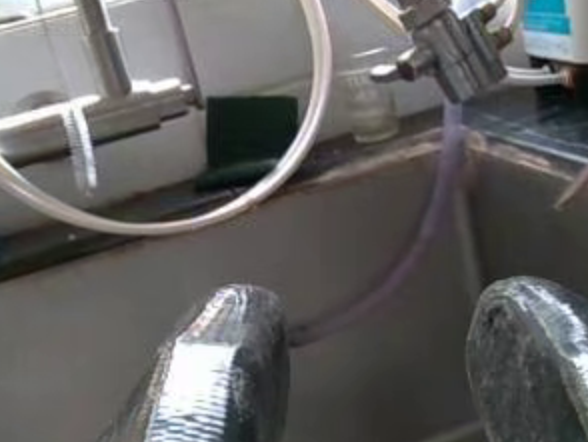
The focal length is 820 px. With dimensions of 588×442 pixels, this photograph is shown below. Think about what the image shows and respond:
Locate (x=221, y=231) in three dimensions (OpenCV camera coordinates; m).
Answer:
(-0.046, 0.007, 0.510)

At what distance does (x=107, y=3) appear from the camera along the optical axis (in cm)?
49.5

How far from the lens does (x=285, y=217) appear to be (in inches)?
20.51

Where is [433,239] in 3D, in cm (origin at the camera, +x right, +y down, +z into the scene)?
(9.5, 1.3, 55.0)

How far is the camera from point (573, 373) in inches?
2.75

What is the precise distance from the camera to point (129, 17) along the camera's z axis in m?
0.50

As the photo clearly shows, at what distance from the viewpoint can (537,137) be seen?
1.525 feet

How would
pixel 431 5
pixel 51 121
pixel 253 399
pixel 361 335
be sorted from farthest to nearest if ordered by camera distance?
pixel 361 335, pixel 51 121, pixel 431 5, pixel 253 399

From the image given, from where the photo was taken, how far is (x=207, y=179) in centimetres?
53.1

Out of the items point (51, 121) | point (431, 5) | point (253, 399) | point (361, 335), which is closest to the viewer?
point (253, 399)

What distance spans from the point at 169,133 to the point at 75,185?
7.2cm

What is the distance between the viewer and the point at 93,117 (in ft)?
1.60

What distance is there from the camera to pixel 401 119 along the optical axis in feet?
1.84

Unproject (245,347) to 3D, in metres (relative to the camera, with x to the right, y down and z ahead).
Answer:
(-0.005, 0.012, 0.077)

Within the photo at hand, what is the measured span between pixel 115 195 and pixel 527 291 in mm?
479

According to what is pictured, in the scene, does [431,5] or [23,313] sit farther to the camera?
[23,313]

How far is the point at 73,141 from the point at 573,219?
27.7 cm

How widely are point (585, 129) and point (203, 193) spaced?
0.24m

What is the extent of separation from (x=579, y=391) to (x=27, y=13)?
1.724 ft

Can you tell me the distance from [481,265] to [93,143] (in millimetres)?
267

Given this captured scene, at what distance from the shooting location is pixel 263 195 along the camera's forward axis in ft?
1.65

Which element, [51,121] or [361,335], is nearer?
[51,121]

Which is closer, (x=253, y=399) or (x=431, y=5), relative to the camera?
(x=253, y=399)
